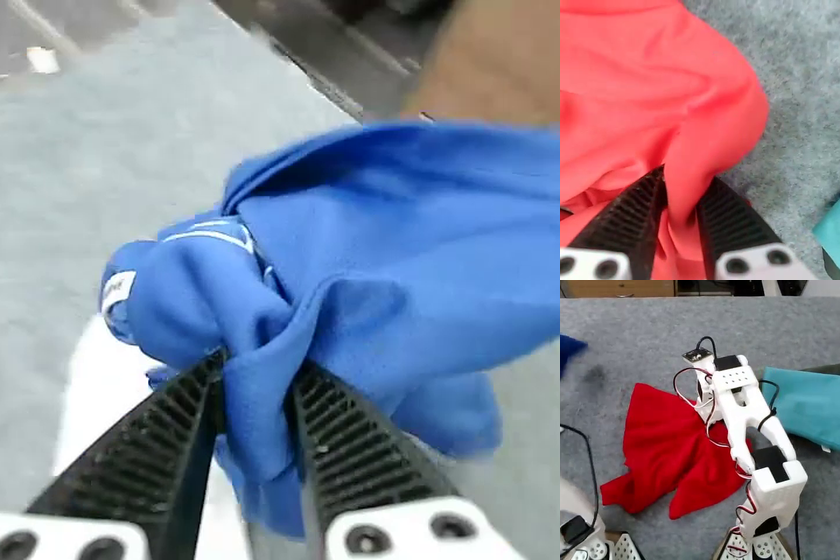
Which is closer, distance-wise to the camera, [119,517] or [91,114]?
[119,517]

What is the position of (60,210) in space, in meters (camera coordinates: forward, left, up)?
(0.383, 0.160, 0.050)

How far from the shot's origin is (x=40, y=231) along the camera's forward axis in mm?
374

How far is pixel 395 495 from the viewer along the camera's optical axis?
83mm

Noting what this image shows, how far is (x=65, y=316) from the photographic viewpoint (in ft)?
1.135

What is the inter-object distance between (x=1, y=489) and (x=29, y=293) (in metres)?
0.121

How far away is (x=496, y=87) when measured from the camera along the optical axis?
1011mm

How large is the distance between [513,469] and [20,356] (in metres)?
0.322

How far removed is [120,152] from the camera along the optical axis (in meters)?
0.412

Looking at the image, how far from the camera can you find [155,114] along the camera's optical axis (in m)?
0.430

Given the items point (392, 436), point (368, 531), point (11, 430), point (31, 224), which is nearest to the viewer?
point (368, 531)

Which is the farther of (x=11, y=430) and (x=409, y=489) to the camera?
(x=11, y=430)

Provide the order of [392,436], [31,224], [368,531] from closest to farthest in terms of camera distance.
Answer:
[368,531], [392,436], [31,224]

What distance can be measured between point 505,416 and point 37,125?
15.90 inches

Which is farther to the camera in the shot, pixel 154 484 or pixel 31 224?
pixel 31 224

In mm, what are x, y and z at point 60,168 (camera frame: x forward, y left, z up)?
(399, 165, 84)

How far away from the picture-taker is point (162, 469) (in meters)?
0.089

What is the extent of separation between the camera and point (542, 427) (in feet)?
1.179

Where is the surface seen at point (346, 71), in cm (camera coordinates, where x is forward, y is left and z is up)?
(126.5, -16.0, 49.7)

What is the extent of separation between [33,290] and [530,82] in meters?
0.935

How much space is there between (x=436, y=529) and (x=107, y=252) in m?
0.335

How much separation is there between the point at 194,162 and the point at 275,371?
32.8 centimetres

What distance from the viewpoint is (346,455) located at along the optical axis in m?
0.092
